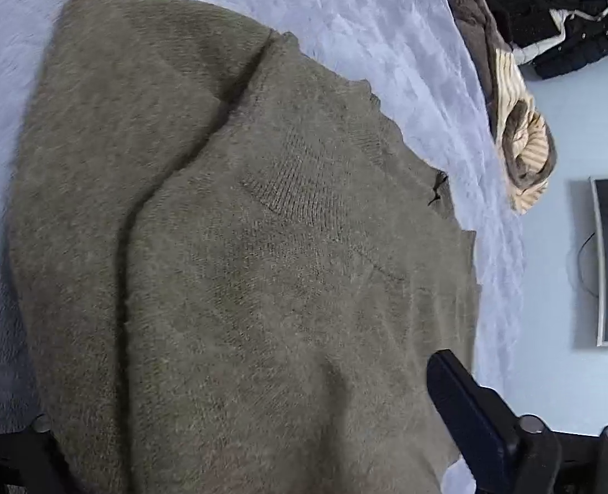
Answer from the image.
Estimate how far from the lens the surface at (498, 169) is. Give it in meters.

0.495m

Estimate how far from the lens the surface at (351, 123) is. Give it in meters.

0.200m

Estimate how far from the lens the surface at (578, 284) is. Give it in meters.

1.131m

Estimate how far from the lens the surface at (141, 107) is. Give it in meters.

0.105m

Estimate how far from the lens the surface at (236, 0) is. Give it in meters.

0.148m

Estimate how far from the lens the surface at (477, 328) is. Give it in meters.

0.431m

